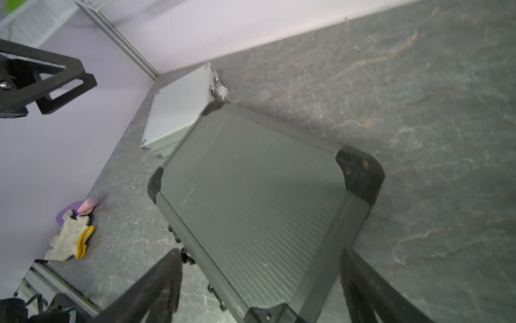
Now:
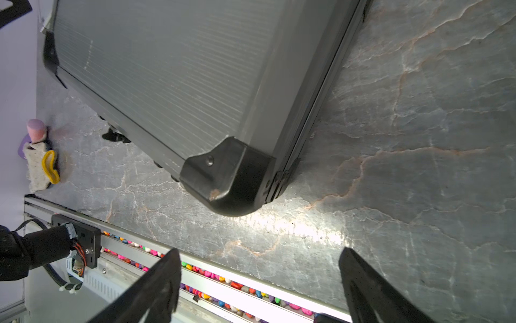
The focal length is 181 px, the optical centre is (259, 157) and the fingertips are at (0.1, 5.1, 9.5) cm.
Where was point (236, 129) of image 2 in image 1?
[289, 299]
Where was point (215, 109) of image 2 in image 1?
[276, 278]
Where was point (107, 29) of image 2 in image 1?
[207, 188]
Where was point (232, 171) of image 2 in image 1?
out of view
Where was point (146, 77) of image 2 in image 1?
[229, 232]
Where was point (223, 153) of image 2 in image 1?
[279, 315]
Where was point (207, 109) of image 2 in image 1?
[270, 275]
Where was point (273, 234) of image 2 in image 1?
out of view
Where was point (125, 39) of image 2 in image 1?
[219, 201]
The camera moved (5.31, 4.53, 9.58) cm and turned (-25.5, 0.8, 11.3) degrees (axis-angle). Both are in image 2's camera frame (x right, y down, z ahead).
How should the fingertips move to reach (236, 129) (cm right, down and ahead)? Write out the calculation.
Match in image 1: (289, 299)
Lens distortion: small, but non-square pixels can throw off triangulation
Depth by eye: about 10.2 cm
Right of the camera = (x - centre x) * depth / focal length = (236 - 259) * 10.2 / 181 = -1.3 cm
Down from the camera = (y - centre y) * depth / focal length = (129 - 157) * 10.2 / 181 = -1.6 cm
Offset = (right, down, depth) - fingertips = (-1.3, -1.6, 10.2) - (0.1, 5.1, 9.5) = (-1.4, -6.7, 0.7) cm
Would closing now pinch that exact spot? no
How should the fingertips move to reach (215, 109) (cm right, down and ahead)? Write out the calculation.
Match in image 1: (276, 278)
Lens distortion: small, but non-square pixels can throw off triangulation
Depth by eye: about 10.9 cm
Right of the camera: about -2.6 cm
Down from the camera: about -2.7 cm
Offset = (right, down, depth) - fingertips = (-2.6, -2.7, 10.9) - (0.1, 5.1, 9.5) = (-2.7, -7.8, 1.4) cm
Would closing now pinch that exact spot? no
